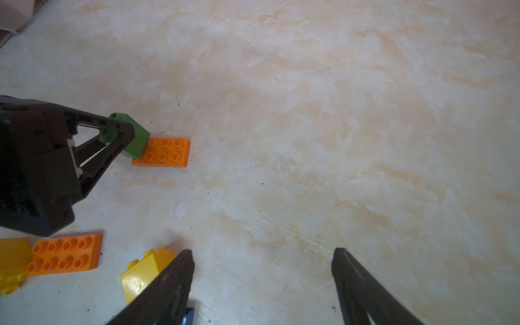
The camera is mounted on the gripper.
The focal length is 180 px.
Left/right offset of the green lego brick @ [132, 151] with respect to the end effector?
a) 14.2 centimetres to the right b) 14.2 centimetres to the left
b
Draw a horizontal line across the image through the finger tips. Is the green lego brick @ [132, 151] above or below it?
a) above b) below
a
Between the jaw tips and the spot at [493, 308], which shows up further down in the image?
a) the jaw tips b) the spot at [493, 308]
b
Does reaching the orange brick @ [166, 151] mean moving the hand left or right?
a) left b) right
a
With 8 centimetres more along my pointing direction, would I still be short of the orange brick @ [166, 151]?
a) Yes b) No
a
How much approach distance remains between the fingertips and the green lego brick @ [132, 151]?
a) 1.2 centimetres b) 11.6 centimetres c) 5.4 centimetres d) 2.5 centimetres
b
